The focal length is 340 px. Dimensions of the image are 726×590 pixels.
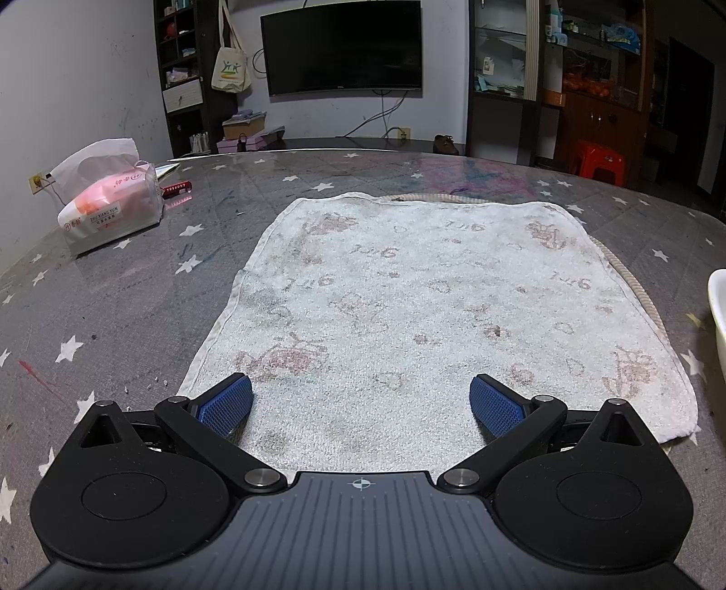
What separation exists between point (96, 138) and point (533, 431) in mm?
2219

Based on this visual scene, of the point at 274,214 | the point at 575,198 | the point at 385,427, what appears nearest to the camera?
the point at 385,427

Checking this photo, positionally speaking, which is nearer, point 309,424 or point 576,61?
point 309,424

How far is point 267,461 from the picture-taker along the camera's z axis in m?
0.121

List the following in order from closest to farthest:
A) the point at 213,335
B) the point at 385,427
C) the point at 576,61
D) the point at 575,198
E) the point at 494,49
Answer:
1. the point at 385,427
2. the point at 213,335
3. the point at 575,198
4. the point at 494,49
5. the point at 576,61

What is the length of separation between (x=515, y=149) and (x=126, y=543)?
7.441ft

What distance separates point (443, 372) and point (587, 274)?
0.523 feet

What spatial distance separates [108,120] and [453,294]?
86.84 inches

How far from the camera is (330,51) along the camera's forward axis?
1724 millimetres

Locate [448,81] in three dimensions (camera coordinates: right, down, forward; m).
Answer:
(0.544, -1.346, 1.753)

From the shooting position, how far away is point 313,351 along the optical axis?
0.175 metres

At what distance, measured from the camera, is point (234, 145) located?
191.8cm

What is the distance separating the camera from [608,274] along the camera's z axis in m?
0.218

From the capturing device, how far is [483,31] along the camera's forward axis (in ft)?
4.302

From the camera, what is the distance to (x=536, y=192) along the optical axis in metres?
0.355

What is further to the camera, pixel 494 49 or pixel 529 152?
pixel 529 152

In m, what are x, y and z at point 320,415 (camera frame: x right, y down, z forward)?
(-0.018, 0.052, 0.143)

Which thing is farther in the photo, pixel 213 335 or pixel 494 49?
pixel 494 49

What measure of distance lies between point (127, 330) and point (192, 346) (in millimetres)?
60

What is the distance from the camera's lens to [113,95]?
52.47 inches

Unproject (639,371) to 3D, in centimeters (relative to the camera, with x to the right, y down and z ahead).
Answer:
(16.3, 4.3, 14.6)

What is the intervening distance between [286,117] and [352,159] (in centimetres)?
203.7

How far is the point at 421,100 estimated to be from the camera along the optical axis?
1.869 meters
